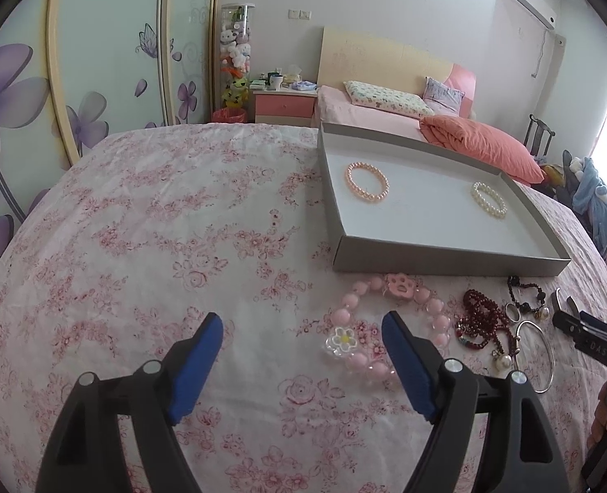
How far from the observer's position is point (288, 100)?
5.293 ft

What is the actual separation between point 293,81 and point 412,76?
1.020 metres

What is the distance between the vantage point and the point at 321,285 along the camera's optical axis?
168 millimetres

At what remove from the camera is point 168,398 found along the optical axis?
0.059 m

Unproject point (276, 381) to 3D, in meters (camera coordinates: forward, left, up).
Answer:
(0.121, 0.015, -0.073)

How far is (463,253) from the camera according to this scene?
0.160m

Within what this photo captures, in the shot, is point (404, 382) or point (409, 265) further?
point (409, 265)

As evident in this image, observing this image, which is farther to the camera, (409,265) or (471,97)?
(471,97)

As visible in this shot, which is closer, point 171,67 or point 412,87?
point 171,67

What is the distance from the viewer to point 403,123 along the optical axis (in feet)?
4.543

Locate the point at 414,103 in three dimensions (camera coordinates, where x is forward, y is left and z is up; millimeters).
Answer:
(1526, -821, 1065)

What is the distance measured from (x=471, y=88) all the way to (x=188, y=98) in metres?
2.421

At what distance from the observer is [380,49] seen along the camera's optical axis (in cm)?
150.1

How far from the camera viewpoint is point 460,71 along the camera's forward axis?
1537 millimetres

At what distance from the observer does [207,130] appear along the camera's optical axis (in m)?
0.328

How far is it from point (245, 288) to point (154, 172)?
0.635 ft

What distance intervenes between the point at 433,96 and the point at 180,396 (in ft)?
7.769

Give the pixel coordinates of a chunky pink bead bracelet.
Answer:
[342,317]
